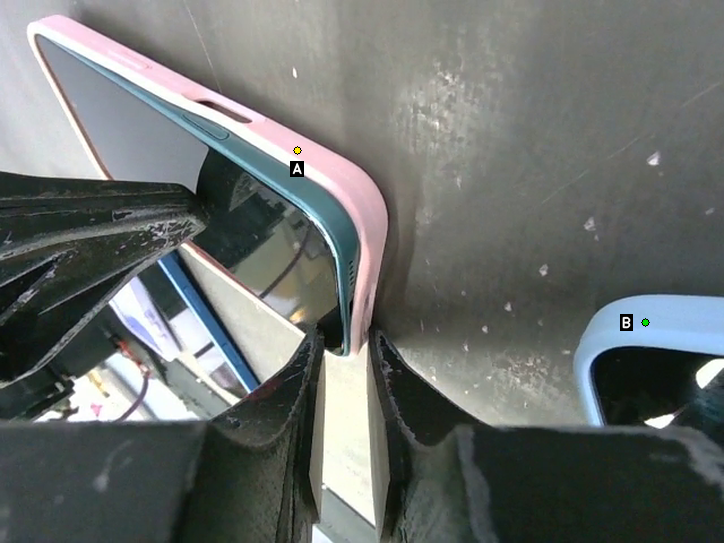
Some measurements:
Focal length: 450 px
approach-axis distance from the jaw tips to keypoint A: 12 millimeters.
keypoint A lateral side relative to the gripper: Left.
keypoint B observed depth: 71 millimeters.
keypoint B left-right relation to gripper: Right.
